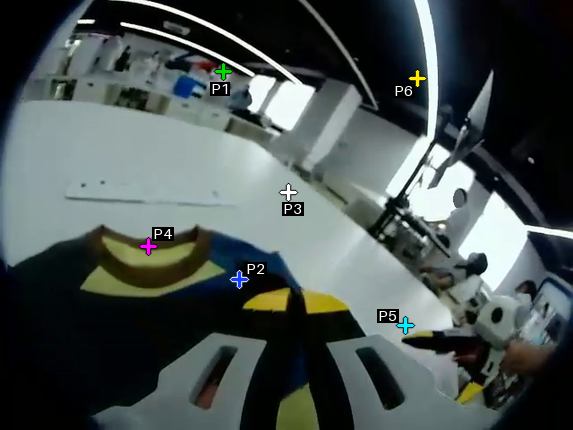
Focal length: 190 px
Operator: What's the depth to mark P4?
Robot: ~14.6 cm
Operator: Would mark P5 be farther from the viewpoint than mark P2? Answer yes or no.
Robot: Yes
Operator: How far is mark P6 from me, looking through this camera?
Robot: ~209.4 cm
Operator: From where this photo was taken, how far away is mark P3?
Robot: ~54.4 cm
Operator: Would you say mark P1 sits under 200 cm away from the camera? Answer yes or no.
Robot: No
